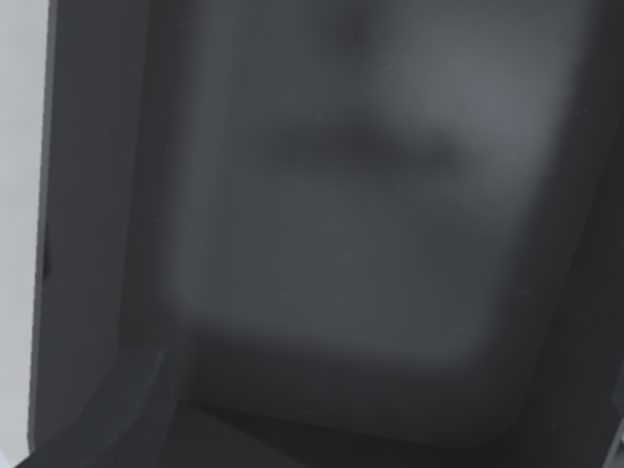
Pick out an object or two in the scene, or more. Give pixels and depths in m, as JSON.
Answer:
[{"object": "bin", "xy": [391, 177], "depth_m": 0.239}]

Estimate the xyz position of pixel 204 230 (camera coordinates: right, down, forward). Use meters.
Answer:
(-0.047, -0.002, 0.253)

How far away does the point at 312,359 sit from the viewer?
271mm

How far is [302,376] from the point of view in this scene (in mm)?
275

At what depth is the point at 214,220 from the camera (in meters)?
0.251

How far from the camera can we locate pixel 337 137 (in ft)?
0.771

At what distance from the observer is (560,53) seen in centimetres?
21.7

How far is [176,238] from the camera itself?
256 millimetres

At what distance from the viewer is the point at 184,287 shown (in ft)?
0.865

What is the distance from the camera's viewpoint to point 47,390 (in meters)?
0.209
